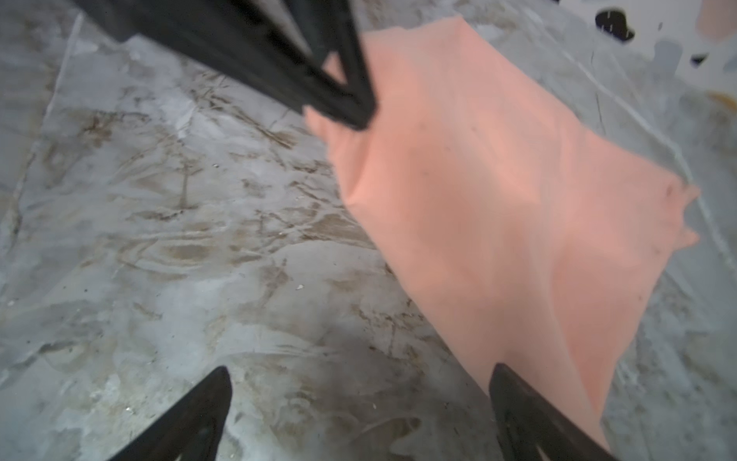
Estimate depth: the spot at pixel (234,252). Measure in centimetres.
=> 16.4 centimeters
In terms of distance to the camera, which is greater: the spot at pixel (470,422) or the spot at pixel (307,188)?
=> The spot at pixel (307,188)
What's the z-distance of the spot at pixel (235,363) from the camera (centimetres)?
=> 14.3 centimeters
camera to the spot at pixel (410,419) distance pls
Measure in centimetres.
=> 14.6 centimeters
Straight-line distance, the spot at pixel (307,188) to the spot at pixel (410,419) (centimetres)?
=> 14.8 centimeters
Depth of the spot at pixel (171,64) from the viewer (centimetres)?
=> 20.9 centimeters
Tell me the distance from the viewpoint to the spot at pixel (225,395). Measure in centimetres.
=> 9.0 centimeters
